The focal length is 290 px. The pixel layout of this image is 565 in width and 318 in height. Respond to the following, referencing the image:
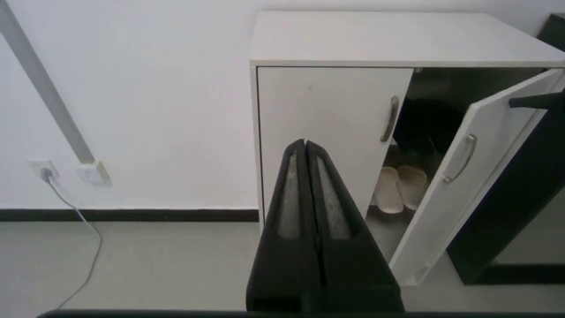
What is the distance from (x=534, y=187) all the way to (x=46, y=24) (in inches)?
42.56

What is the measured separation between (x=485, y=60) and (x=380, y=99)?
0.485ft

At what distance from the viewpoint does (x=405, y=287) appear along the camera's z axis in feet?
2.875

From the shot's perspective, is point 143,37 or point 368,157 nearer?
point 368,157

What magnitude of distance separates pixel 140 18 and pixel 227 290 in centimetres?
74.0

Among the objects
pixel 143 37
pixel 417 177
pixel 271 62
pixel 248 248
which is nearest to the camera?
pixel 271 62

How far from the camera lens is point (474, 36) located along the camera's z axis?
0.478 m

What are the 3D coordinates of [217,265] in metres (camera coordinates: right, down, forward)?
(-0.201, 0.326, 0.919)

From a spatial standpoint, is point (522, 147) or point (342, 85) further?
point (522, 147)

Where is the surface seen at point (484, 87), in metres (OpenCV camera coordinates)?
(0.404, -0.149, 0.571)

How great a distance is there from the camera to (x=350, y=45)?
431mm

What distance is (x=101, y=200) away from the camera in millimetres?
961

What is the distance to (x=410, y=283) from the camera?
0.874 metres

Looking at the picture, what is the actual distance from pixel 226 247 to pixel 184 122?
0.445 metres

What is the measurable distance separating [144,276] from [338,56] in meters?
0.859

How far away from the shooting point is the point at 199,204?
38.57 inches

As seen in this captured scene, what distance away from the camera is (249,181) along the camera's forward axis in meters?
0.910

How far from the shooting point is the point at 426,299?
86.0cm

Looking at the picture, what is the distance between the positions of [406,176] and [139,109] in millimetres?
702

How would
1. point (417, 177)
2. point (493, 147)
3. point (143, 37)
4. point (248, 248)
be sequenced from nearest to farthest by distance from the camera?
point (493, 147) → point (143, 37) → point (417, 177) → point (248, 248)

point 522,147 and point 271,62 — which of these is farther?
point 522,147

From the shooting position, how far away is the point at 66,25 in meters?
0.596

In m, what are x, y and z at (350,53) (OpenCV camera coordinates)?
(0.099, -0.155, 0.410)
